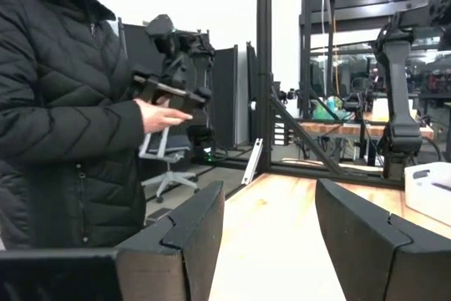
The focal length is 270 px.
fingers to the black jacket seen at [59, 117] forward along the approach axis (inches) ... 12.4
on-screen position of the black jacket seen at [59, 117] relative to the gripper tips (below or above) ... above
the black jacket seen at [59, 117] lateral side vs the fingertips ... left
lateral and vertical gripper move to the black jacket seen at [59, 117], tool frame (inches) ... 12.2 to the left / 1.8 down
